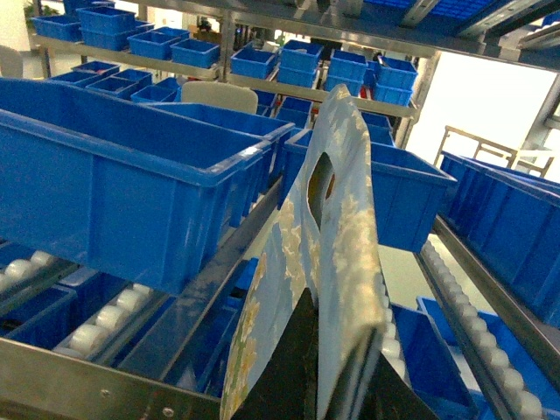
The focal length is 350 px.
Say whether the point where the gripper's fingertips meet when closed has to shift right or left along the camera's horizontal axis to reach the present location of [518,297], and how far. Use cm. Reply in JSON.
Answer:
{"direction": "right", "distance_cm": 37.1}

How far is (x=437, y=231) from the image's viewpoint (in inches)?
35.73

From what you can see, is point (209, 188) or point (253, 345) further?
point (209, 188)

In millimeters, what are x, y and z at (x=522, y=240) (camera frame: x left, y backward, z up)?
(-400, -594, -35)

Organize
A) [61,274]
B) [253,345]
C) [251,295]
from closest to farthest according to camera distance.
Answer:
[253,345] → [251,295] → [61,274]

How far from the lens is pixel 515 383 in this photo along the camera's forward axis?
17.38 inches

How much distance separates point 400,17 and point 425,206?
0.490m

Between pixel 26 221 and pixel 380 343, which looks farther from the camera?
pixel 26 221

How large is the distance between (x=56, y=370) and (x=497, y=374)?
49.9 cm

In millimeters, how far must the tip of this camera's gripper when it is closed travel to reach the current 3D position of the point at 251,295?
76

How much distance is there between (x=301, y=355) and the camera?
0.232ft

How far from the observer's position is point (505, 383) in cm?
43.8

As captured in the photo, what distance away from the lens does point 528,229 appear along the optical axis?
1.914 feet

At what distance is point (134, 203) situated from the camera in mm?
399

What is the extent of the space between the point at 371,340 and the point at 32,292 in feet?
1.804

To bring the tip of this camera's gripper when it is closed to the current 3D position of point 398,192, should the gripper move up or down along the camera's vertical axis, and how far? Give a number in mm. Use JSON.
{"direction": "up", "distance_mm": 79}

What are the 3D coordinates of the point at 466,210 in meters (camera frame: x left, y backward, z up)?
(-0.418, -0.815, 0.021)

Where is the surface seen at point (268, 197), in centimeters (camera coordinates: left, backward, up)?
(4.1, -77.2, 4.8)

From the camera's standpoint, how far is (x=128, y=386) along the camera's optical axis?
299mm

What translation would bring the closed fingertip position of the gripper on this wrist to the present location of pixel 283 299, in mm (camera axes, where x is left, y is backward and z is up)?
(10, -17, -4)

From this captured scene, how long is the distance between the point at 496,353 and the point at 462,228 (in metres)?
0.397

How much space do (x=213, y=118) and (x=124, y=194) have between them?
0.723 m

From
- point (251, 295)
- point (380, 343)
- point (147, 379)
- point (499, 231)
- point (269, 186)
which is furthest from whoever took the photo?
point (269, 186)

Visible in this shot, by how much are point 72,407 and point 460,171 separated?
0.896 metres

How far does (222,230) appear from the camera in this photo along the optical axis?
20.60 inches

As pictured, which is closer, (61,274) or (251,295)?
(251,295)

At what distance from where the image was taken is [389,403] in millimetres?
62
